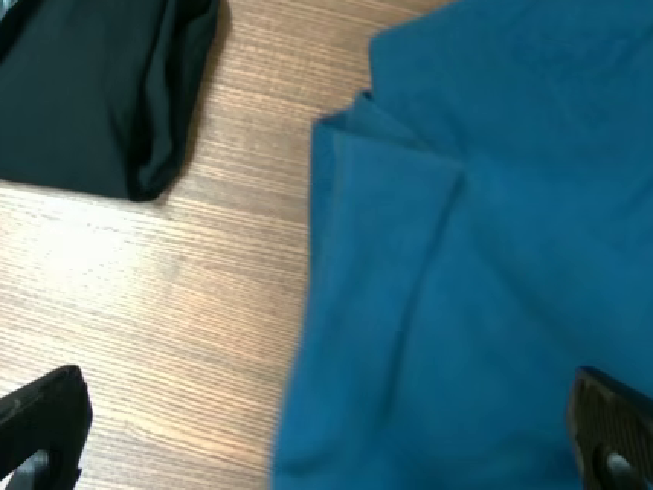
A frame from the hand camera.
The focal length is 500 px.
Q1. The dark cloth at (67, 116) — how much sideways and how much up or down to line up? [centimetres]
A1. Left by 13.1 cm / up by 0.9 cm.

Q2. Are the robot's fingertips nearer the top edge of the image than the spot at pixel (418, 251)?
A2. No.

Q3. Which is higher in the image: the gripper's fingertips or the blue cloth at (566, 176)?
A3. The blue cloth at (566, 176).

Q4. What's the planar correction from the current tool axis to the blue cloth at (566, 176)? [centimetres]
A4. Right by 14.1 cm / down by 3.6 cm.

